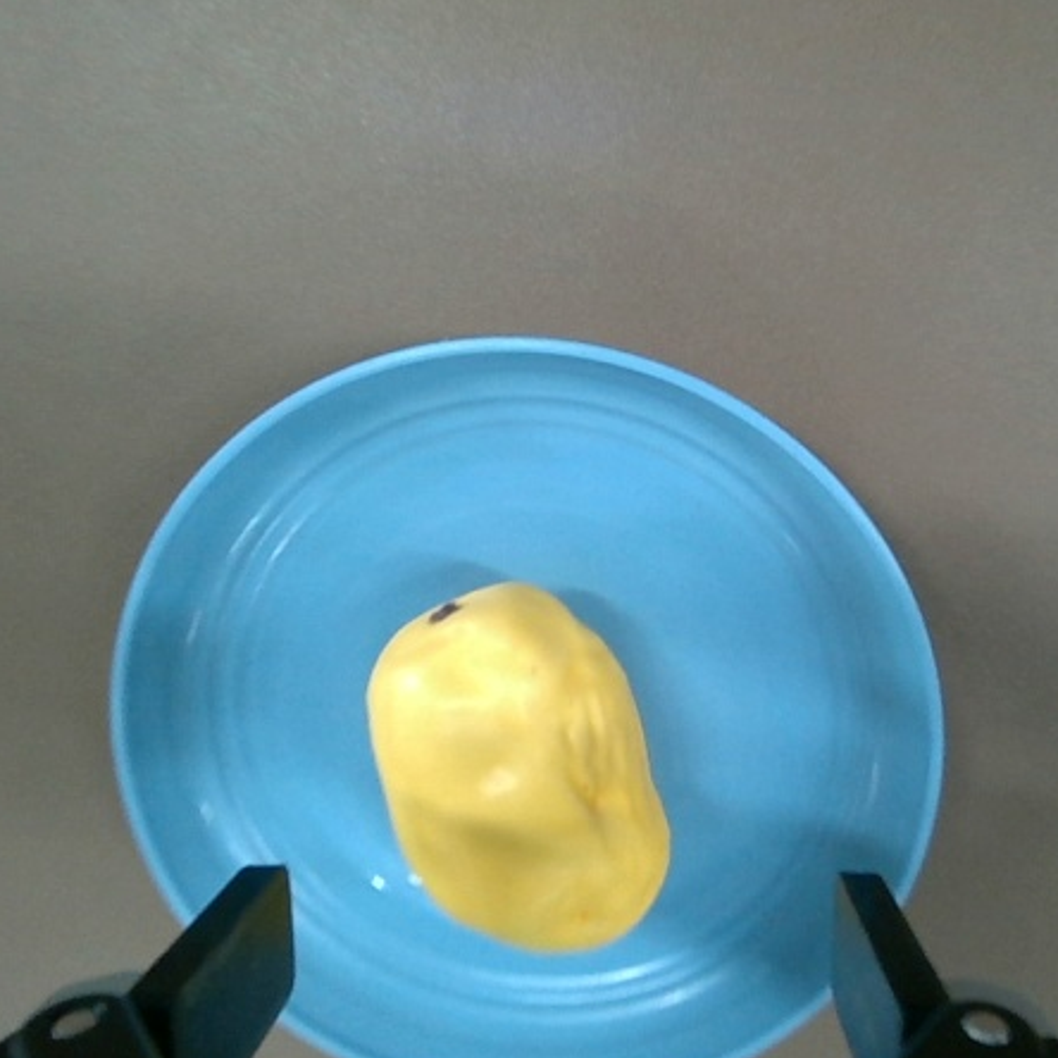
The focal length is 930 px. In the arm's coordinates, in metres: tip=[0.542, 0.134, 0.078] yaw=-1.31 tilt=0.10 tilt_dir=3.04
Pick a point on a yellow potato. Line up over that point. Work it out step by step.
Yellow potato: pixel (501, 708)
Where the gripper would land: (584, 812)
Error right in the image ~ -0.016 m
Error up in the image ~ 0.023 m
Image right, in the arm's axes = (cos(yaw), sin(yaw)) = (cos(-1.31), sin(-1.31)) = (0.258, -0.966)
Image up, in the arm's axes = (-sin(yaw), cos(yaw)) = (0.966, 0.258)
Move = error right * image right + error up * image up = -0.016 * (0.258, -0.966) + 0.023 * (0.966, 0.258) = (0.018, 0.021) m
Goal = tip + move = (0.542, 0.134) + (0.018, 0.021) = (0.560, 0.155) m
Length of the move = sqrt(0.018**2 + 0.021**2) = 0.028 m
Lined up before the move (within 0.02 m)? 0.028 >= 0.02, so no
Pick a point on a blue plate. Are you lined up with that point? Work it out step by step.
Blue plate: pixel (439, 470)
Where the gripper would land: (584, 812)
Error right in the image ~ -0.036 m
Error up in the image ~ 0.068 m
Image right, in the arm's axes = (cos(yaw), sin(yaw)) = (cos(-1.31), sin(-1.31)) = (0.258, -0.966)
Image up, in the arm's axes = (-sin(yaw), cos(yaw)) = (0.966, 0.258)
Move = error right * image right + error up * image up = -0.036 * (0.258, -0.966) + 0.068 * (0.966, 0.258) = (0.056, 0.052) m
Goal = tip + move = (0.542, 0.134) + (0.056, 0.052) = (0.598, 0.186) m
Length of the move = sqrt(0.056**2 + 0.052**2) = 0.076 m
Lined up (within 0.02 m)? 0.076 >= 0.02, so no
